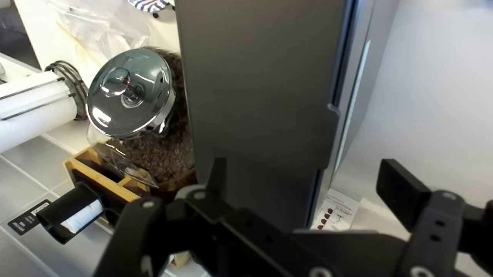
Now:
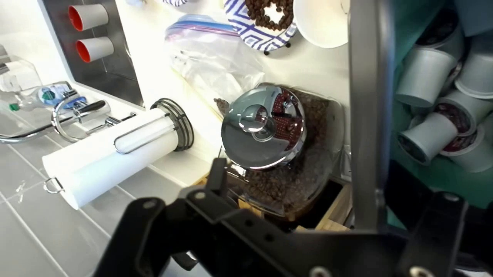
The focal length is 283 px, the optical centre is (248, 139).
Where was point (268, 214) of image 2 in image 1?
[150, 186]
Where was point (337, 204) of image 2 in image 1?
hidden
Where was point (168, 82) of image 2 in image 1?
[62, 42]
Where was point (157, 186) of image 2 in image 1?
[52, 157]
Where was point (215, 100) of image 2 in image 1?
hidden
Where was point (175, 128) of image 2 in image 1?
[70, 95]
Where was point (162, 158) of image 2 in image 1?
[60, 127]
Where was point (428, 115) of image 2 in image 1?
hidden
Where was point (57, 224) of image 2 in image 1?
out of view
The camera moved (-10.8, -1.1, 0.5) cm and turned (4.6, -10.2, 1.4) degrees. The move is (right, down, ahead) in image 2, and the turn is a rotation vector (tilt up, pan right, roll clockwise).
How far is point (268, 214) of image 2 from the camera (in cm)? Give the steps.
Match in image 1: (150, 186)
Lens distortion: small
With the camera's turn undone = (150, 186) rotated by (-4.6, 10.2, -1.4) degrees = (204, 209)
Shift in x = 204 - 268 = -64 px
Pixels from centre = 204 - 248 = -44 px
Depth = (focal length * move right - pixels from centre * move ahead) / shift = (283 * (-10.8) - (-44) * 0.5) / (-64) = (-3056.4 - (-22)) / (-64) = -3034.4 / (-64) = 47.4 cm
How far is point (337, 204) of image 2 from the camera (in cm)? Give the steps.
Match in image 1: hidden, so can't triangulate
Depth by eye ≈ 50.3 cm
